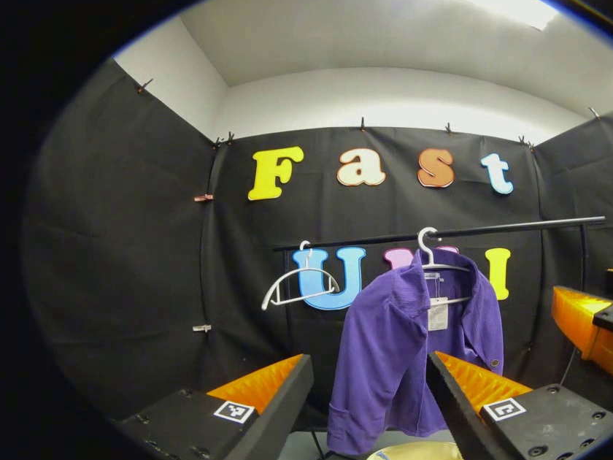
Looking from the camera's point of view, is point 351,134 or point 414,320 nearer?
point 414,320

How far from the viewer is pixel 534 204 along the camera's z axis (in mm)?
775

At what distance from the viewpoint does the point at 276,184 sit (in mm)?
1183

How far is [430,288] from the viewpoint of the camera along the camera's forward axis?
47.3 cm

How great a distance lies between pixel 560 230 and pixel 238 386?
4.497 feet

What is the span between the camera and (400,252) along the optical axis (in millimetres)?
988

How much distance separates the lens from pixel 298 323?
1047 millimetres

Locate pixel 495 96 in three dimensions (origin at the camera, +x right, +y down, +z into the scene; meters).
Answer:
(1.324, -1.261, 1.069)

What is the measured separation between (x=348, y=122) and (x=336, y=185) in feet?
1.739

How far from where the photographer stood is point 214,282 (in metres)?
1.142

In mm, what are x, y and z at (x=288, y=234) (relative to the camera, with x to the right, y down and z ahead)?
(-87, 25, 1119)

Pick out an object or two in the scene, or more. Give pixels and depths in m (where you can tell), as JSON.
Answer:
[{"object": "white hanger", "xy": [431, 263]}, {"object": "purple shirt", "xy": [403, 346], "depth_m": 0.401}, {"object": "black rail", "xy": [485, 230]}]

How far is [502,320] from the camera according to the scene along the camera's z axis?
2.425ft

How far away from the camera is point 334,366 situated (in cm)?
97.6

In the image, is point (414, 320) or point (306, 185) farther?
point (306, 185)

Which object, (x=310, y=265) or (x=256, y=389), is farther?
(x=310, y=265)

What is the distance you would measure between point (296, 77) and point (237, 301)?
6.134 ft

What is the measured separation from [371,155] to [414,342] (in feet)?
3.368
